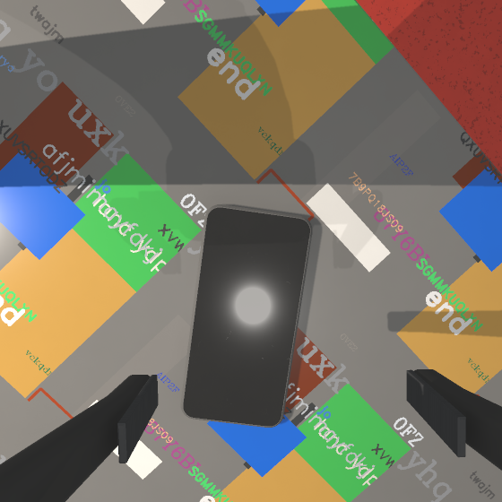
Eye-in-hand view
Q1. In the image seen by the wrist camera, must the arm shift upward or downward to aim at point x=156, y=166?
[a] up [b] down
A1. a

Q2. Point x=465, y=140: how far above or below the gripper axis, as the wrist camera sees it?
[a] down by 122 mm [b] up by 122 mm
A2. b

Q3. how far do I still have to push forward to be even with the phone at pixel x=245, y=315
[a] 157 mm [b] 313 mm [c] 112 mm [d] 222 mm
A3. c

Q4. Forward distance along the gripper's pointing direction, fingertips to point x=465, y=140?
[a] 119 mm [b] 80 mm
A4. a

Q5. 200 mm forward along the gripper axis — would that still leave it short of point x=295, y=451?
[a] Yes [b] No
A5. b

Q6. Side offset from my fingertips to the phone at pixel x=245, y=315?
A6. left by 17 mm

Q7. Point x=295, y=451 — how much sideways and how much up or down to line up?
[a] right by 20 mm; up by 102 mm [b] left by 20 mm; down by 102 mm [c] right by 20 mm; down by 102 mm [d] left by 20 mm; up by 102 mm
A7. c

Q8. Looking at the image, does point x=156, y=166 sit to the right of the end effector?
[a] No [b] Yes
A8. a

